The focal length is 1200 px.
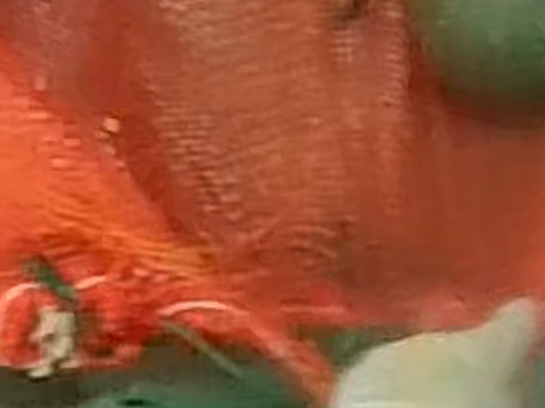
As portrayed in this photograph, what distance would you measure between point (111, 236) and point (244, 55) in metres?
0.143

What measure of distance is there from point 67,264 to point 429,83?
0.670 ft

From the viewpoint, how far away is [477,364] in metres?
0.529

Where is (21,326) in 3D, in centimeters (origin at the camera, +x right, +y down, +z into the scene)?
(-11.5, 5.6, 57.0)

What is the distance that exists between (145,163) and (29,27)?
10.6 cm

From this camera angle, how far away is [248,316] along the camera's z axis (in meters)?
0.579

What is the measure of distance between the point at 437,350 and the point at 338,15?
0.193 meters

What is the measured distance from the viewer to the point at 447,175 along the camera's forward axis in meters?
0.619

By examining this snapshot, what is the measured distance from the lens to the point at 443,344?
53.7 cm

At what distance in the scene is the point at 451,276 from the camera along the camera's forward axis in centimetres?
60.8

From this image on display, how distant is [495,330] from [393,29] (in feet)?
0.569

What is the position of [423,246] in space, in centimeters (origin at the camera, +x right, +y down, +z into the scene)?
(7.7, 2.2, 61.5)

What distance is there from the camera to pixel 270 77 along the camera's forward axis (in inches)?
25.02

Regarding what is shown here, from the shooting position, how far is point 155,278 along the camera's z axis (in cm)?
54.5

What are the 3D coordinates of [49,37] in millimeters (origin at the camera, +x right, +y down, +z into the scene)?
(-124, -93, 677)

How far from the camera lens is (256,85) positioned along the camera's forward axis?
0.638 meters

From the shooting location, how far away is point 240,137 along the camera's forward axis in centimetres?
64.0

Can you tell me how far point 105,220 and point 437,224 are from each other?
0.564 feet
